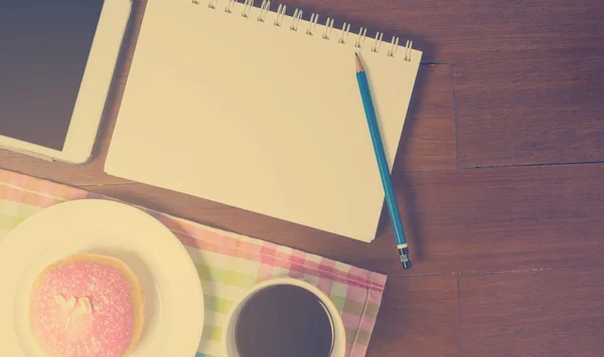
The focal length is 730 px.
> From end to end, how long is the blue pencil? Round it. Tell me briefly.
Based on the photo, the length of the blue pencil is estimated at 18 centimetres.
